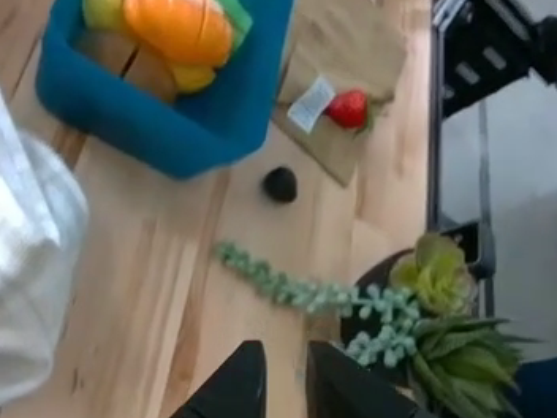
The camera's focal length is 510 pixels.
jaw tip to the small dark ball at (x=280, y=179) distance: 0.275 m.
